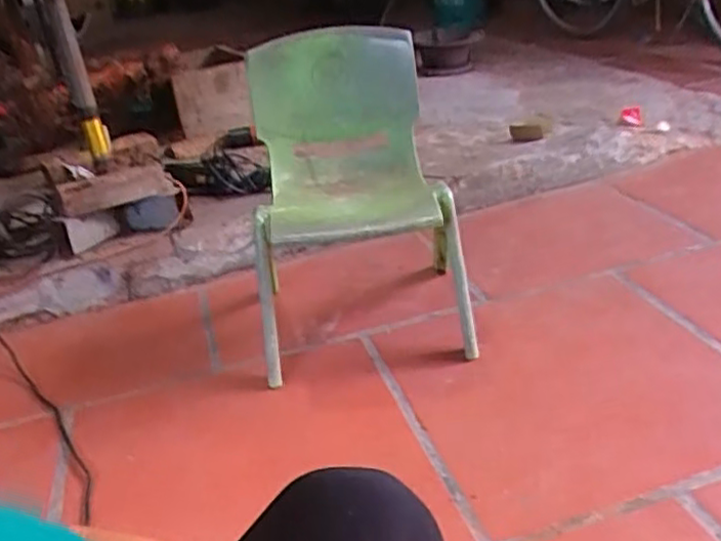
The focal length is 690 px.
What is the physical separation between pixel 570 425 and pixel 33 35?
247.6 centimetres

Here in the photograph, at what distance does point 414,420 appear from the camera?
3.350ft

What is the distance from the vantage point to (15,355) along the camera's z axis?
123.9 centimetres

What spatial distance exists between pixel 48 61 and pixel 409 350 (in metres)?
2.05

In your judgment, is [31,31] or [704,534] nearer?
[704,534]

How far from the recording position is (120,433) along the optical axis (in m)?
1.02

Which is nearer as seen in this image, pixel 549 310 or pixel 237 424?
pixel 237 424

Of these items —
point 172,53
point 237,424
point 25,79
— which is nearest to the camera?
point 237,424

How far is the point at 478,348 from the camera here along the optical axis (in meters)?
1.17

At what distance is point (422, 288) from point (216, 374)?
42.6cm

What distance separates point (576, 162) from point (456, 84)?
1068 mm

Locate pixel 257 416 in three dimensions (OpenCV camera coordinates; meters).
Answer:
(-0.156, 0.221, 1.041)

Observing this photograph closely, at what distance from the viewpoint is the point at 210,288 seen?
139.1cm

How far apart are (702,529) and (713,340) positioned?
41.3 cm

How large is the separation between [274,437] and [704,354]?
2.257 feet

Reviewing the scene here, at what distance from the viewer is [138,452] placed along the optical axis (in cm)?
99.9

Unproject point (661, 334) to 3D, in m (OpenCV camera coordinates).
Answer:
(0.496, 0.106, 1.133)

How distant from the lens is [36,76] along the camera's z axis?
2500 mm

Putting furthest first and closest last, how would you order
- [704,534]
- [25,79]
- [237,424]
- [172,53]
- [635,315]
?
[25,79] > [172,53] > [635,315] > [237,424] > [704,534]

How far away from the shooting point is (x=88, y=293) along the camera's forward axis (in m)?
1.33

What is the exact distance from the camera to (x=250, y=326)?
125.4 centimetres

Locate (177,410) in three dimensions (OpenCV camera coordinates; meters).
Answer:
(-0.287, 0.220, 1.081)

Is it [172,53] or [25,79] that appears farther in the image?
[25,79]
